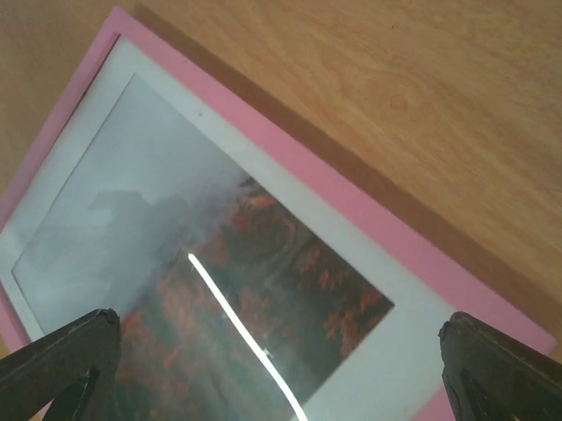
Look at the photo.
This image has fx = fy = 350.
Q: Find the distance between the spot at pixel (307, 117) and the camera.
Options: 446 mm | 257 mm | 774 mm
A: 257 mm
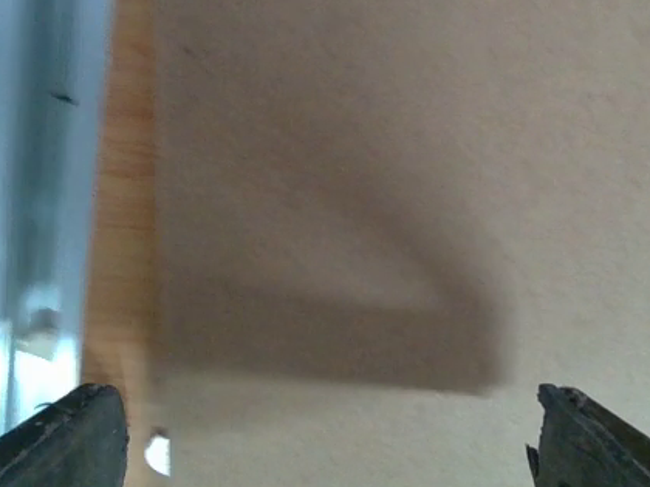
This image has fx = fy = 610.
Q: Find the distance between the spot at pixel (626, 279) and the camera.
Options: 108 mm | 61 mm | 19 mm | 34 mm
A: 108 mm
